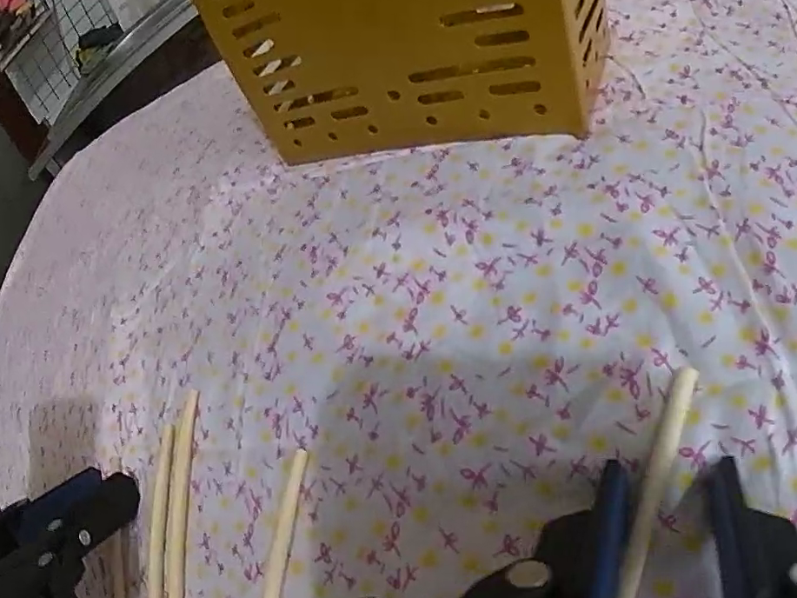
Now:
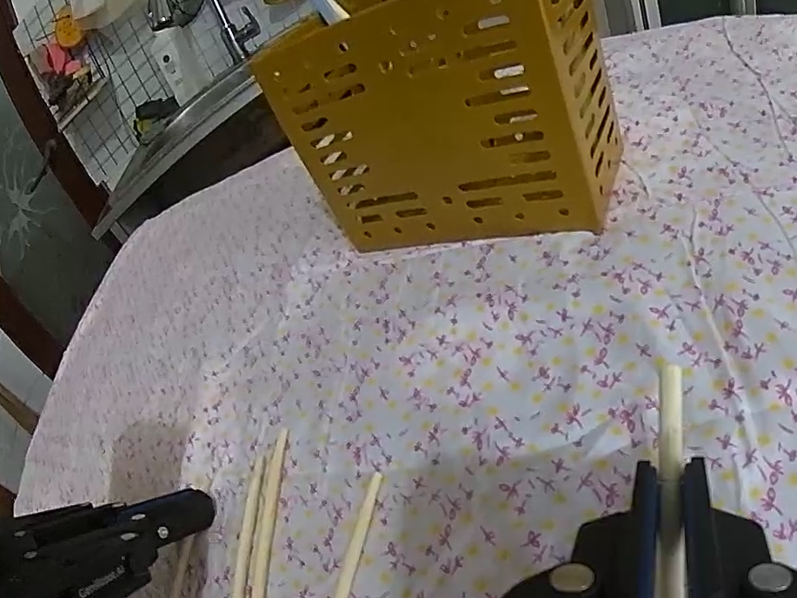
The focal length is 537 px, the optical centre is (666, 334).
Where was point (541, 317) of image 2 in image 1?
[510, 240]
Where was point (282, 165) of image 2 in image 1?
[215, 77]
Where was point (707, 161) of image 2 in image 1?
[715, 61]
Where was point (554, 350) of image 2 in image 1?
[527, 284]
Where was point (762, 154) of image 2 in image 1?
[781, 59]
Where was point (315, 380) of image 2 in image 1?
[228, 326]
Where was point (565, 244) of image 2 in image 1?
[539, 149]
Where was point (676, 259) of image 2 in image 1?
[684, 171]
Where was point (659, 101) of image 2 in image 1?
out of view
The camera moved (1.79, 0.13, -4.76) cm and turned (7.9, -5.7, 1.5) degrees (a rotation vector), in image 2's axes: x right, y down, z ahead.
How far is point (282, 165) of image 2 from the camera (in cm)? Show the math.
Match in image 1: (215, 77)
Lens distortion: too large to triangulate
Estimated depth ≈ 37.1 cm
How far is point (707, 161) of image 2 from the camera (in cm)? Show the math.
Match in image 1: (715, 61)
Lens distortion: too large to triangulate
Estimated depth ≈ 26.3 cm
